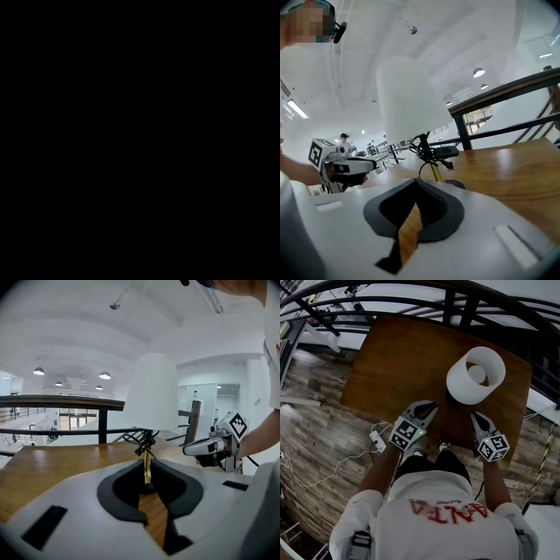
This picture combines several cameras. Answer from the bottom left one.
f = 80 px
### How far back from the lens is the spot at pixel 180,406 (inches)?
Around 143.1 in.

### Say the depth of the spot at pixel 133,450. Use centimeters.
That's 48.9 cm.

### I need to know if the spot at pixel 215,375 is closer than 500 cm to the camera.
yes

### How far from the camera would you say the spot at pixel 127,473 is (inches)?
Estimated at 2.8 in.

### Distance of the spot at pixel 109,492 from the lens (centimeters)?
Depth: 4.3 cm.

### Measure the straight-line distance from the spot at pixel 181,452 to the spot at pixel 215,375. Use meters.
~3.732 m

